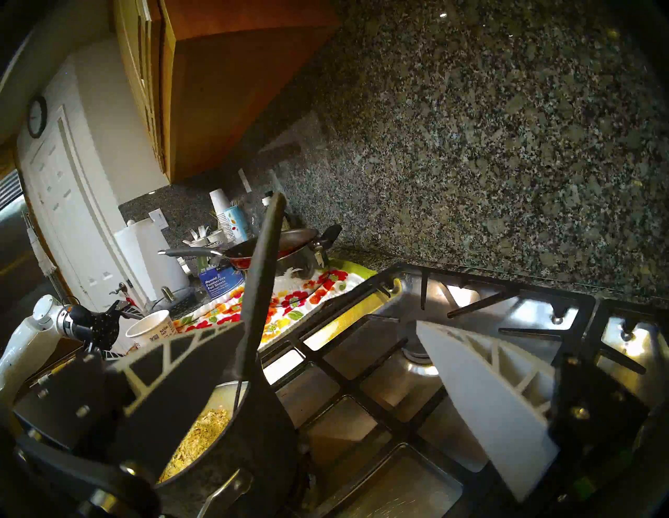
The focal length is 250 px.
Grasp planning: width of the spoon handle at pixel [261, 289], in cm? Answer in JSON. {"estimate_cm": 1.8}
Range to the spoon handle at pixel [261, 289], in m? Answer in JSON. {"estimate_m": 0.156}
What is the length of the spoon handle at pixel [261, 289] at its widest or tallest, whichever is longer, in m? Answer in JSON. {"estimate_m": 0.123}
